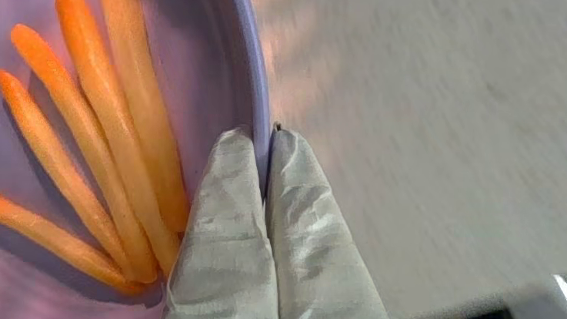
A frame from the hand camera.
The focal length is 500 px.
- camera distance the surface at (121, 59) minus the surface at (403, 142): -8 centimeters
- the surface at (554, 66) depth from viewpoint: 21 centimeters
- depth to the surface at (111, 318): 18 centimeters
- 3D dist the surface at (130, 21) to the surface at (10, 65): 6 centimeters
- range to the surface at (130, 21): 15 centimeters
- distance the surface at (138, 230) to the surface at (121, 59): 6 centimeters
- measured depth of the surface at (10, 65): 18 centimeters
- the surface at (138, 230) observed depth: 17 centimeters
